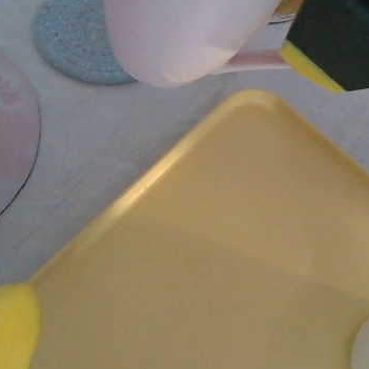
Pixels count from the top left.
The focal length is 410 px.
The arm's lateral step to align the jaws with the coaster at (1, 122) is 16.0 cm to the left.
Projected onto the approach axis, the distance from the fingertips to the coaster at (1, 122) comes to 18.5 cm.
